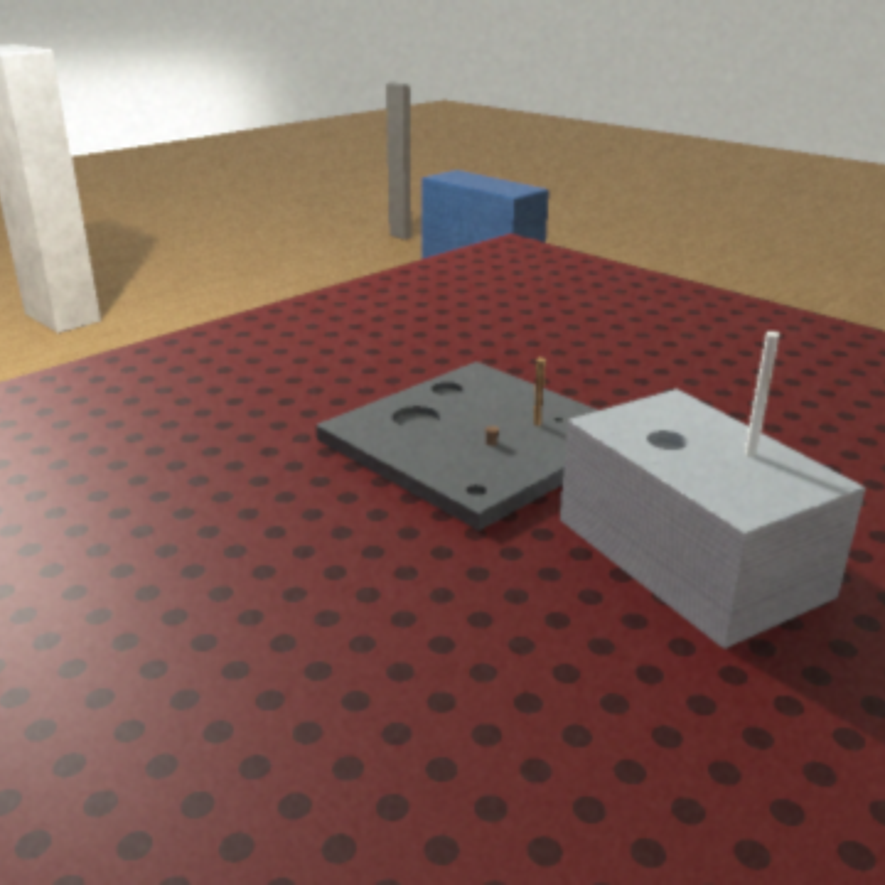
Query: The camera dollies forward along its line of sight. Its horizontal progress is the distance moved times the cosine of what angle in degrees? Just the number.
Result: 28
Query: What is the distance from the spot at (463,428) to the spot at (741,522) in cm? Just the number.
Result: 19.0
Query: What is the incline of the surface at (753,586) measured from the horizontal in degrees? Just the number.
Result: 90
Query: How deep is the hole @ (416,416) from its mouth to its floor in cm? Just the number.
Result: 0.5
